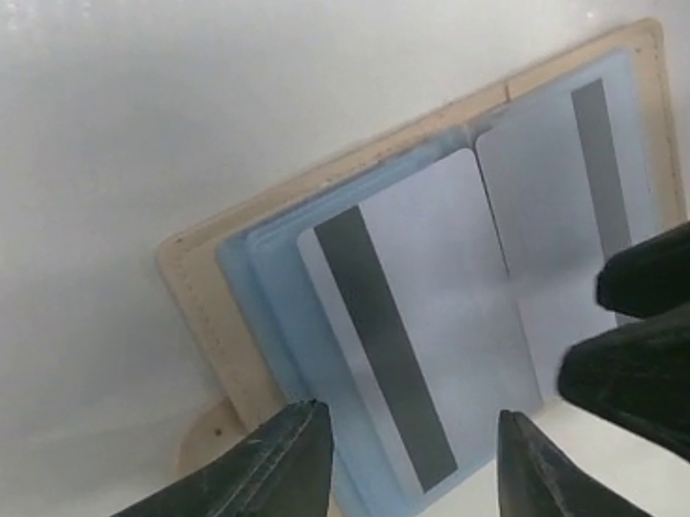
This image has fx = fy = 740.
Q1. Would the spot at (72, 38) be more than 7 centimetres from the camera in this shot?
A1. Yes.

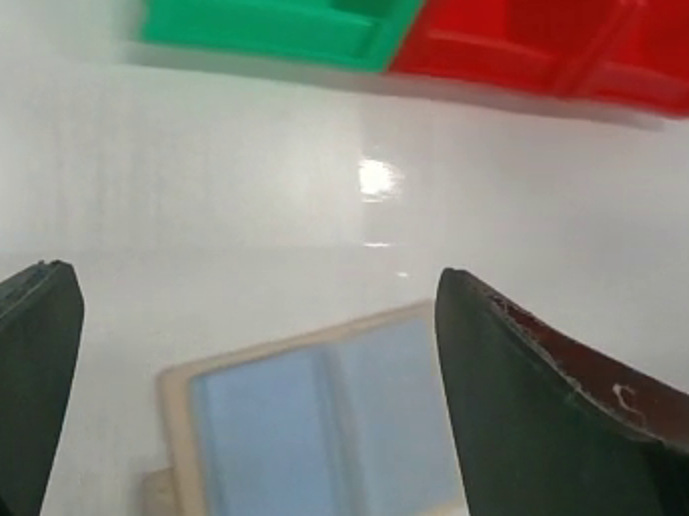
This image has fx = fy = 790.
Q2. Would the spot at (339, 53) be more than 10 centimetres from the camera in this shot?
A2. Yes.

